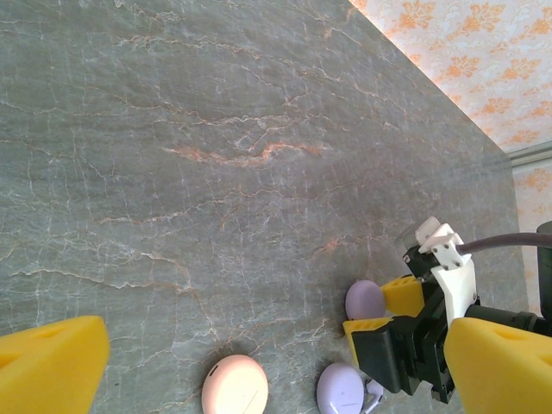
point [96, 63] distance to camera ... 23 cm
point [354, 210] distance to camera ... 38 cm
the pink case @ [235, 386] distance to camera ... 23 cm
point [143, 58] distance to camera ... 26 cm
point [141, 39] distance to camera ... 26 cm
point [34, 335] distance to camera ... 8 cm
